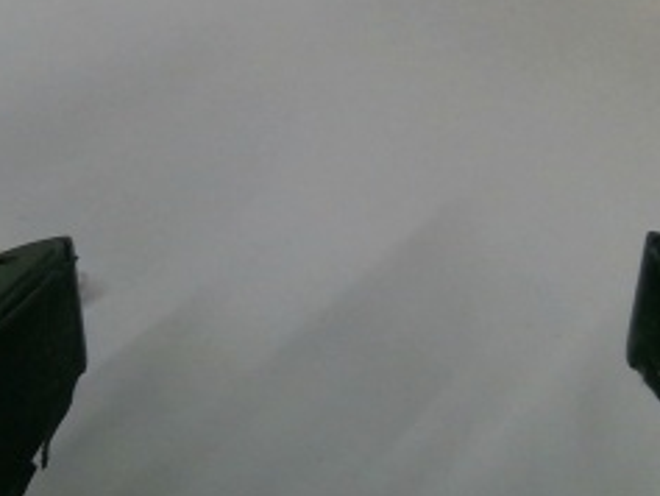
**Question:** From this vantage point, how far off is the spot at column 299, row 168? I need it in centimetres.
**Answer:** 14.5 cm

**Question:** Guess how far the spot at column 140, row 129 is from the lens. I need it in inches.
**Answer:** 5.6 in

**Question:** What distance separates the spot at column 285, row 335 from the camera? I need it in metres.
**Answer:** 0.126 m

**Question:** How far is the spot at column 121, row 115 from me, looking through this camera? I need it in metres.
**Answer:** 0.143 m

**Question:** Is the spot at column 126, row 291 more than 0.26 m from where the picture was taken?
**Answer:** no

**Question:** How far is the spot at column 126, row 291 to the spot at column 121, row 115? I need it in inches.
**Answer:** 1.8 in

